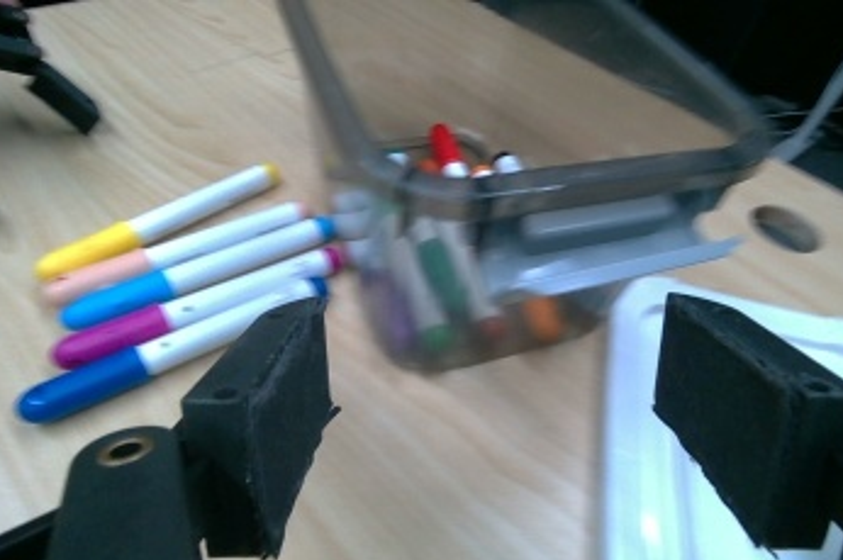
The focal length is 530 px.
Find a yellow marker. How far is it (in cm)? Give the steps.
Location: (137, 232)
Opposite edges: (37, 273), (278, 173)
Size in pixels = √((278 − 37)² + (273 − 173)²) = 261 px
Real size ≈ 13.2 cm
Distance = focal length × real size ÷ size in pixels = 530 × 13.2 ÷ 261 = 26.8 cm
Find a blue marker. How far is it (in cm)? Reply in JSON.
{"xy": [159, 286], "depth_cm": 25.2}
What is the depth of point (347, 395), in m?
0.245
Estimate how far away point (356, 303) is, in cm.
28.0
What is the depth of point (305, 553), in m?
0.200
